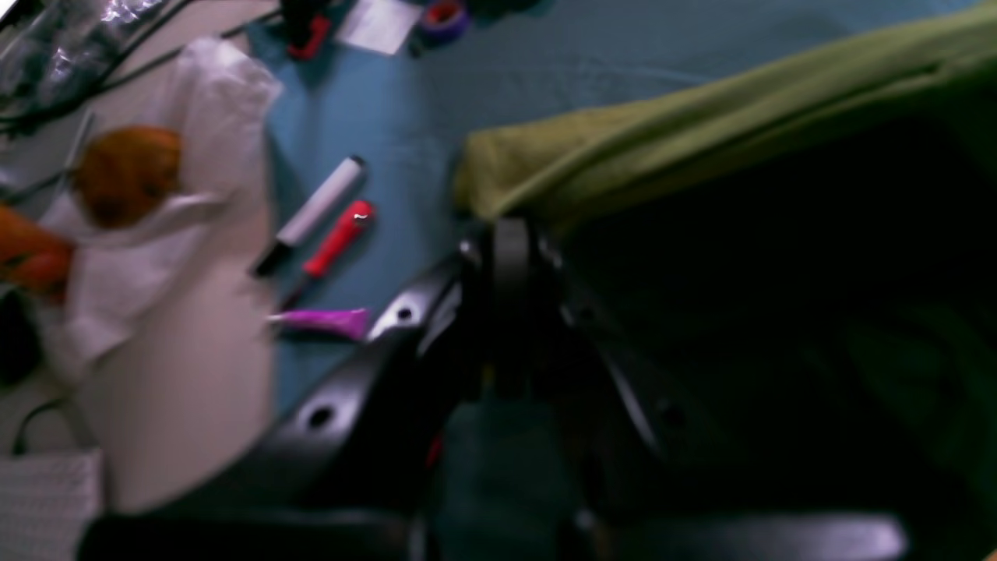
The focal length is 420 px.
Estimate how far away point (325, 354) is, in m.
0.336
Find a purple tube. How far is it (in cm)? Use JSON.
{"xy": [340, 322], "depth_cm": 33.1}
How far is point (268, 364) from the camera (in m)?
0.346
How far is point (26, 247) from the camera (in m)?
0.389
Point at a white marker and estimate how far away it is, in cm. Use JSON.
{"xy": [299, 227], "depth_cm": 37.3}
